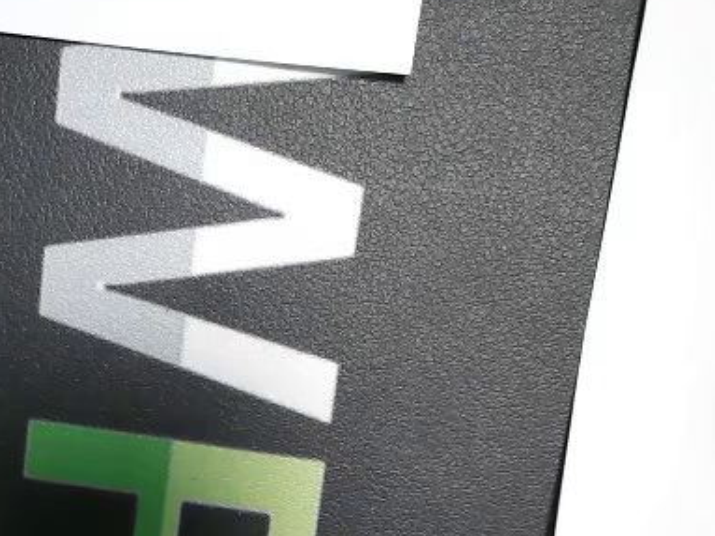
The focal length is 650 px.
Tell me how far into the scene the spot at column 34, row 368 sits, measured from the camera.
7.5 centimetres
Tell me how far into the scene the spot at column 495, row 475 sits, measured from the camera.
8.3 centimetres
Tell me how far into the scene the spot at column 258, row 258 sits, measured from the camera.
8.0 centimetres
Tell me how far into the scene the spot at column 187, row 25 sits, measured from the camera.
7.6 centimetres
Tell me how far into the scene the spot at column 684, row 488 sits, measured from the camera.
8.6 centimetres
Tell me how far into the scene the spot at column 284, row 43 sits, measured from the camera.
7.8 centimetres
